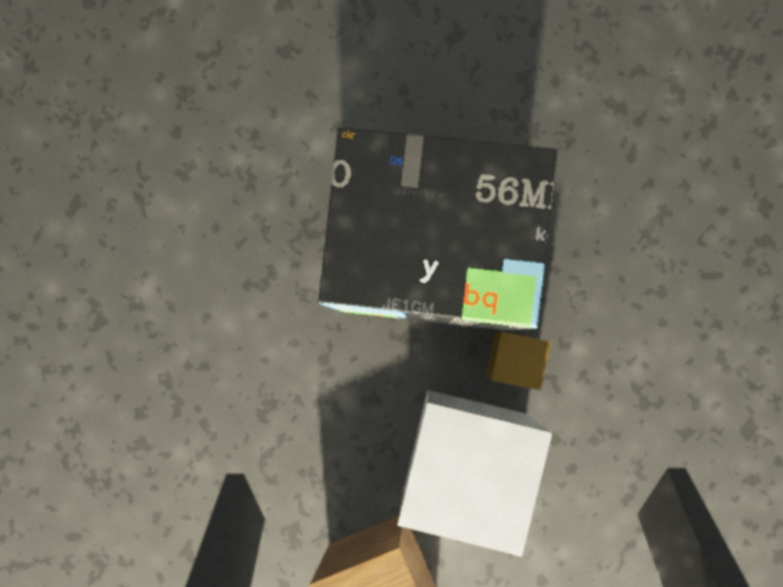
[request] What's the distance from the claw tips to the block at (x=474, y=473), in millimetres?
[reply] 93 mm.
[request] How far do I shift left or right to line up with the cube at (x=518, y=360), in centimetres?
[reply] That's 4 cm to the right.
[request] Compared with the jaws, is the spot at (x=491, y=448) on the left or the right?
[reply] Pretty sure it's right.
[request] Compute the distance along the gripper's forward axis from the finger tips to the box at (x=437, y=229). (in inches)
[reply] The box at (x=437, y=229) is 4 in ahead.
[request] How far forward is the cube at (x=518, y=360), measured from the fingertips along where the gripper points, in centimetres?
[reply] It's 10 cm.
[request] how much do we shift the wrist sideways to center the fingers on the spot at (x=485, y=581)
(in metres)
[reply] 0.03 m to the right or so.
